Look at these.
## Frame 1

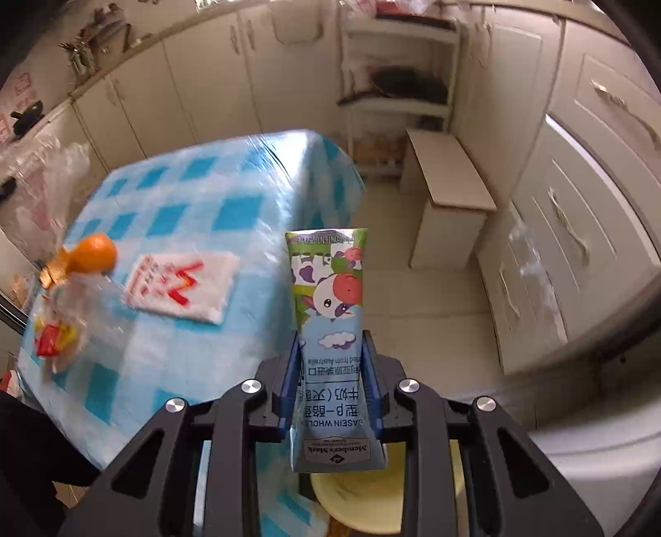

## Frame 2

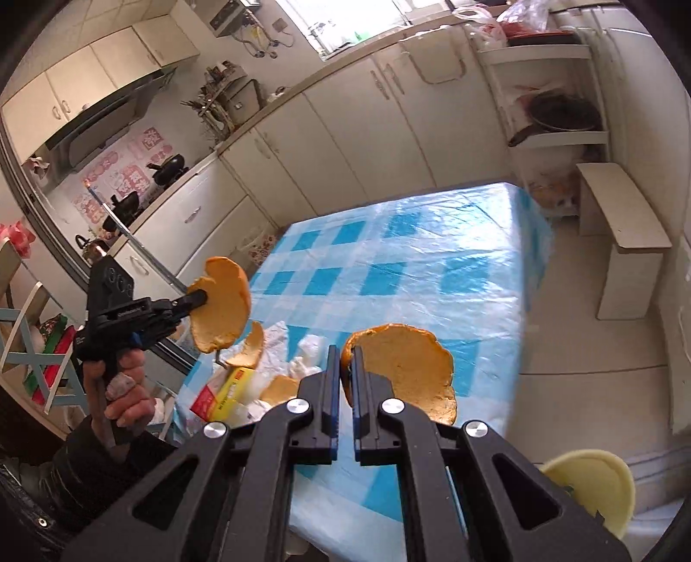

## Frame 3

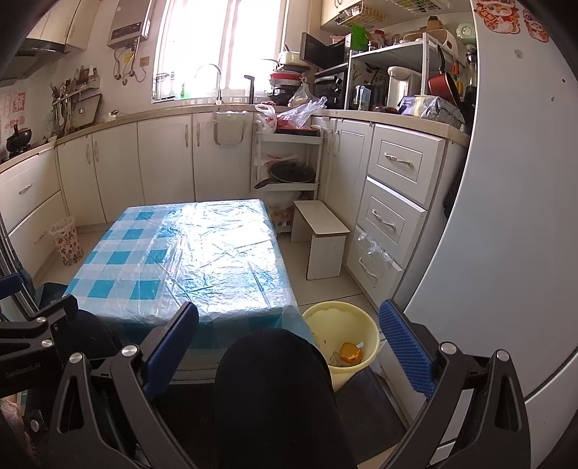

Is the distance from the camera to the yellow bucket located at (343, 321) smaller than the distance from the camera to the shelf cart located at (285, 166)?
Yes.
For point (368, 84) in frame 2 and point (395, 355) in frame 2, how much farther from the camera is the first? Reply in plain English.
Looks like 68.8 centimetres.
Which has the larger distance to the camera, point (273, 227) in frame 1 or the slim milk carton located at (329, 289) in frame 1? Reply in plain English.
That's point (273, 227) in frame 1.
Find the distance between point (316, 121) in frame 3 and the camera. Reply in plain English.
Depth: 120.1 centimetres.
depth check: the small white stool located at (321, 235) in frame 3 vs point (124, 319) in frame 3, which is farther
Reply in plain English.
The small white stool located at (321, 235) in frame 3 is further away.
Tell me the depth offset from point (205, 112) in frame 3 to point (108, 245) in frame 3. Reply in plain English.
My estimate is -63.0 centimetres.
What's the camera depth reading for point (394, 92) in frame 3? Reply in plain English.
The depth is 80.5 centimetres.
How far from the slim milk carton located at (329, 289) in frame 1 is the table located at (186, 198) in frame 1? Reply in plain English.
They're about 29.2 centimetres apart.
